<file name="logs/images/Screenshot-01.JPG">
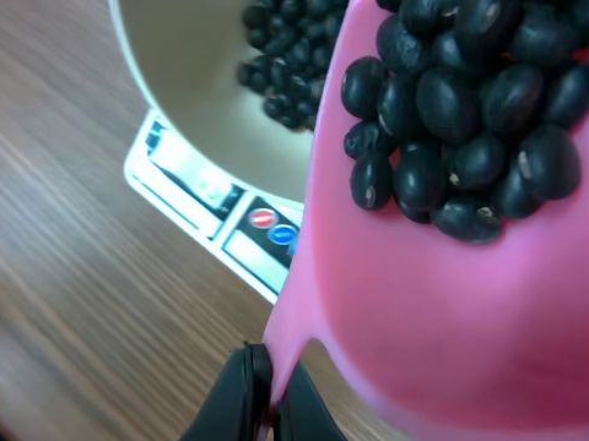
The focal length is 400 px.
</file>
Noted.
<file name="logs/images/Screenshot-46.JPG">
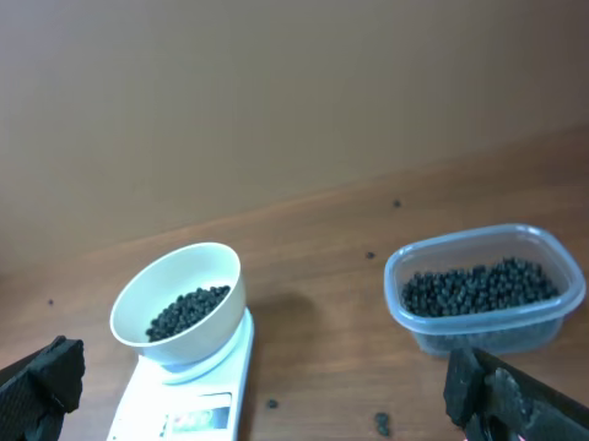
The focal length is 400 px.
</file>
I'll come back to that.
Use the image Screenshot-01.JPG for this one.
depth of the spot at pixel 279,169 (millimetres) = 150
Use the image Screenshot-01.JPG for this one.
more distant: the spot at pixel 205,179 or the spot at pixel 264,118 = spot at pixel 205,179
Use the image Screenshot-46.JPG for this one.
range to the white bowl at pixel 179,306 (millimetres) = 496
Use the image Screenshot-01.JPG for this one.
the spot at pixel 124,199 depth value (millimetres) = 256
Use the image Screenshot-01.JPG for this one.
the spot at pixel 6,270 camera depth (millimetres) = 288
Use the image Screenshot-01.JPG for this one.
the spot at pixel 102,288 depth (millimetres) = 270
